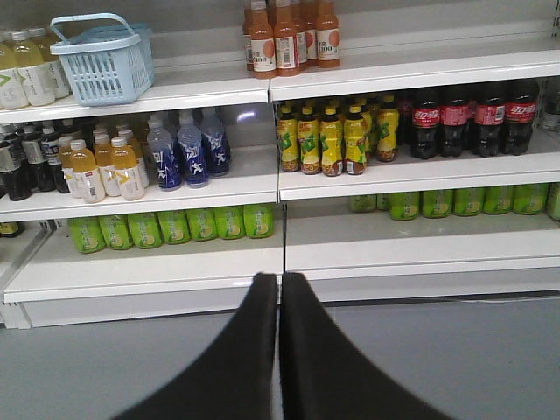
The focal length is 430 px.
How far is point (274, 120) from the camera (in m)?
1.527
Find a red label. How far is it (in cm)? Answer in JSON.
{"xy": [488, 114], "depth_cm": 125.8}
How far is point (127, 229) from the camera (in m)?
1.492
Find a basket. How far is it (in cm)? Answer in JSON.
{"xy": [108, 63], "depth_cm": 105.3}
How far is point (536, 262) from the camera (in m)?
1.289
